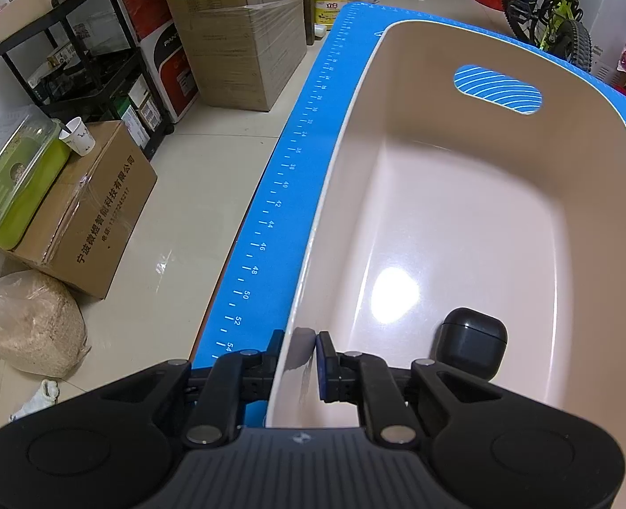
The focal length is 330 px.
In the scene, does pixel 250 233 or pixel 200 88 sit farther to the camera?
pixel 200 88

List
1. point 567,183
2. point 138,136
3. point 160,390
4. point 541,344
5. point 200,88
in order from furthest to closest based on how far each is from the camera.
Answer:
1. point 200,88
2. point 138,136
3. point 567,183
4. point 541,344
5. point 160,390

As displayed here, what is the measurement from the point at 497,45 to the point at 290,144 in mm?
196

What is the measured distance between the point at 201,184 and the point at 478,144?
0.732 metres

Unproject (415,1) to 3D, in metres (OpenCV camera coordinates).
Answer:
(0.557, -1.346, 1.317)

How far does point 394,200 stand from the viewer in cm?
25.6

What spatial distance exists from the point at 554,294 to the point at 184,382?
0.270 meters

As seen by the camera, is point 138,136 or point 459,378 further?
point 138,136

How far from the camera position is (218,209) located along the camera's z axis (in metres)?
0.799

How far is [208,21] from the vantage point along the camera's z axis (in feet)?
2.176

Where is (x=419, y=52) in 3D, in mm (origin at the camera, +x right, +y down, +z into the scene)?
(82, -154, 209)

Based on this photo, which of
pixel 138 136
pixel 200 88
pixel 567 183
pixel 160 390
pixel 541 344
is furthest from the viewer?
pixel 200 88

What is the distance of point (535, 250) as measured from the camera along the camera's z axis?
0.233 m

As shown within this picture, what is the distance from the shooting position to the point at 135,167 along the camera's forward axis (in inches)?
28.85

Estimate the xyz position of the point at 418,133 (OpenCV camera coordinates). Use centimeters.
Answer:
(9.5, -10.8, 27.1)

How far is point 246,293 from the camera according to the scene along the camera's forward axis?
225 mm

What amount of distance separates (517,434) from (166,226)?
0.847m

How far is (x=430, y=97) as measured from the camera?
24.2 centimetres

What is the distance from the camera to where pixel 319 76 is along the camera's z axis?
323 mm

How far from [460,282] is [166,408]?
0.709 ft

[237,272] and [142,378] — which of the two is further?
[237,272]

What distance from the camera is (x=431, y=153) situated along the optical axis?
0.275m

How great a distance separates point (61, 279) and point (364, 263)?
26.71 inches
